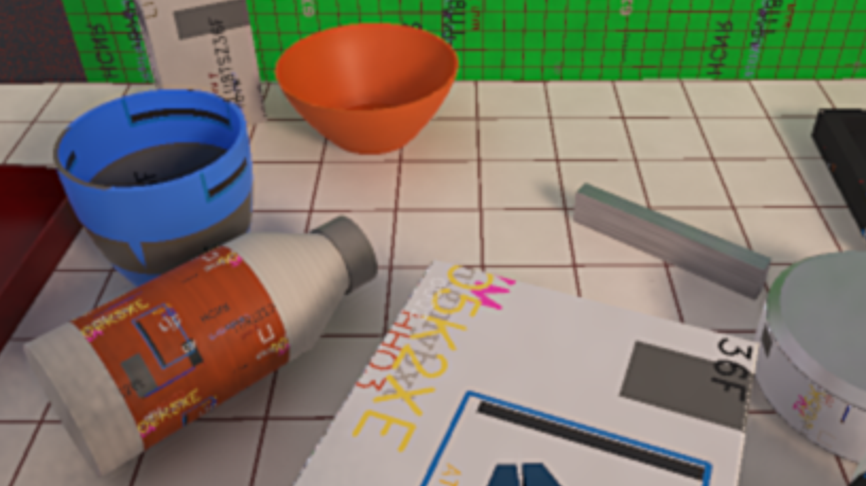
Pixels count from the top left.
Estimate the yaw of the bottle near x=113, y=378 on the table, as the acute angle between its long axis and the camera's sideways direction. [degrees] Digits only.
41
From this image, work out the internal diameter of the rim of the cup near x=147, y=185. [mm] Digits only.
71
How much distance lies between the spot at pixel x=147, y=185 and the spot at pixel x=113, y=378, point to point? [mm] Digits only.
141
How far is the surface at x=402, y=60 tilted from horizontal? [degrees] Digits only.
61
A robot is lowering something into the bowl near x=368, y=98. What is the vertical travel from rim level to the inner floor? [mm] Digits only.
39
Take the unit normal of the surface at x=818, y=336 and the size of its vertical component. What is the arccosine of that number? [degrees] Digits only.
0
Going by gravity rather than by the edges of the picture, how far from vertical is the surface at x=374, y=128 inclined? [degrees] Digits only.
26
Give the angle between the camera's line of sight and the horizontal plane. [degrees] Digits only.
41
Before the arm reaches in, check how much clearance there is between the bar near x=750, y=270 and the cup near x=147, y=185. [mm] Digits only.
146
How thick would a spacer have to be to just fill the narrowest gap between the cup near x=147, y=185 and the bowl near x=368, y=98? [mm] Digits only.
44
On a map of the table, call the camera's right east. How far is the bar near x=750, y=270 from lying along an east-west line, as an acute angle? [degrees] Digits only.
38
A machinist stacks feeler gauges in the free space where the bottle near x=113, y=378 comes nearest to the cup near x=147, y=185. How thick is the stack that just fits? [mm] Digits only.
13
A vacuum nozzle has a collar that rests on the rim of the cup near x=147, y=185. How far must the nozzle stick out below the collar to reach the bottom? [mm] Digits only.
61
